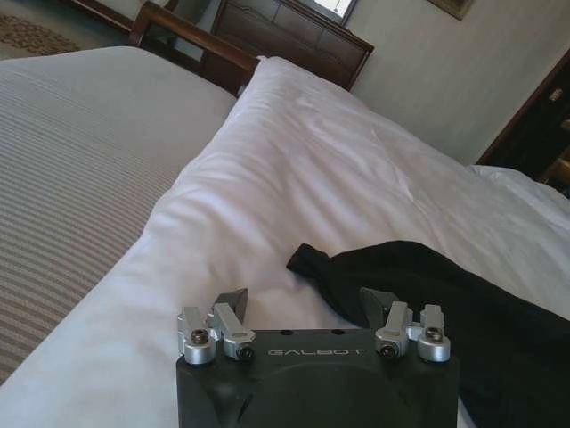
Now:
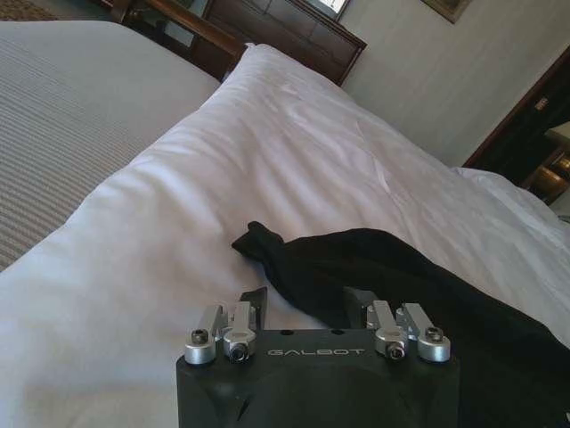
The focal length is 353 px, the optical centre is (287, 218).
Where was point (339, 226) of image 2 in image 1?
[374, 239]
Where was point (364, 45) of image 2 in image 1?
[371, 47]
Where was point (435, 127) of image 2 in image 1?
[447, 125]
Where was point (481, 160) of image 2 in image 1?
[496, 154]
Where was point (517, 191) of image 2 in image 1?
[536, 186]
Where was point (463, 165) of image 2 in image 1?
[478, 161]
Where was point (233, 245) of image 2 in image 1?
[288, 266]
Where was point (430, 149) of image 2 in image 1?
[443, 147]
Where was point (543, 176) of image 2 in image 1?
[562, 168]
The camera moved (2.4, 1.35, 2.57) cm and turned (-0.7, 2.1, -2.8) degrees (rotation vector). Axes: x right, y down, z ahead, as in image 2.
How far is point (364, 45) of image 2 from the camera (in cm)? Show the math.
Same point in image 1: (371, 47)
Lens distortion: small
Corrected for the turn = (371, 47) rotated by (0.7, -2.1, 2.8) degrees = (366, 47)
Parallax in x = 366 - 364 = 2 px, too small to triangulate
Depth by eye ~ 262.1 cm
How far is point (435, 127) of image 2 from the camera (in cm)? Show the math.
Same point in image 1: (447, 125)
Lens distortion: small
Corrected for the turn = (447, 125) rotated by (0.7, -2.1, 2.8) degrees = (436, 129)
Parallax in y = 129 - 127 = 2 px, too small to triangulate
Depth by eye ~ 336.7 cm
